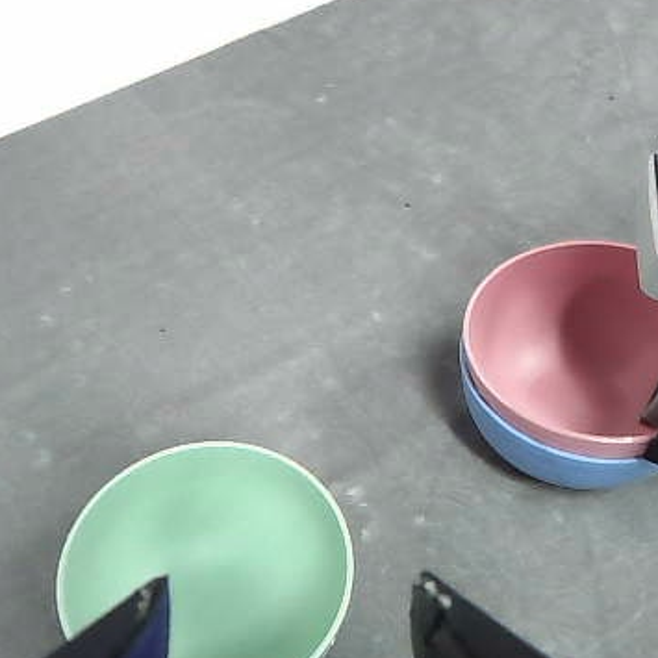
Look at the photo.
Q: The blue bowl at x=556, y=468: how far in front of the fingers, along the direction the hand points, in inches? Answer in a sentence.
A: The along-axis distance from the fingertips to the blue bowl at x=556, y=468 works out to 12.5 in.
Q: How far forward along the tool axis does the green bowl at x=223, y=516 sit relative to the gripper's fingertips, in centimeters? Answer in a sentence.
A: The forward distance from the fingertips along the gripper's axis to the green bowl at x=223, y=516 is 32.8 cm.
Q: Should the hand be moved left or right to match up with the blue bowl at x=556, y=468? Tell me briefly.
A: The blue bowl at x=556, y=468 lies to the gripper's right.
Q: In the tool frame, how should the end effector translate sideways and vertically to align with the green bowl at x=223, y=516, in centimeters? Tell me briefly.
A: It's 4.0 cm to the left and 14.6 cm down.
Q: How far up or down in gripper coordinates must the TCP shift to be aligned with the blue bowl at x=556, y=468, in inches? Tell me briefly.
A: It's 4.3 in down.
